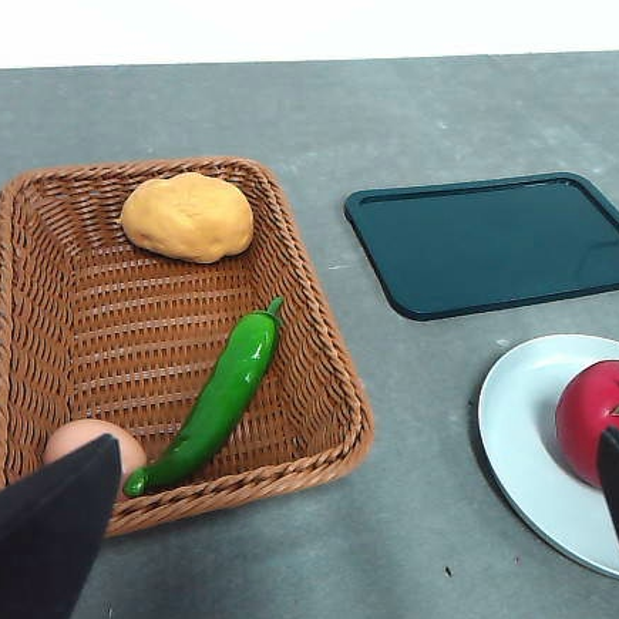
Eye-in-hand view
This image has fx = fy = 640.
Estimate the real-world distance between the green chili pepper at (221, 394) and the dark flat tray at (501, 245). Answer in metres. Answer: 0.31 m
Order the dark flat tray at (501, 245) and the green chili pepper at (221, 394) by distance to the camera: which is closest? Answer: The green chili pepper
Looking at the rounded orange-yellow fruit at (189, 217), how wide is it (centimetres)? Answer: 6 cm
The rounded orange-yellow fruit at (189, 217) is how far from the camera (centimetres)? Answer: 46 cm
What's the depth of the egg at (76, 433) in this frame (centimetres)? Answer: 35 cm
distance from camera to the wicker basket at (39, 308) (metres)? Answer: 0.42 m
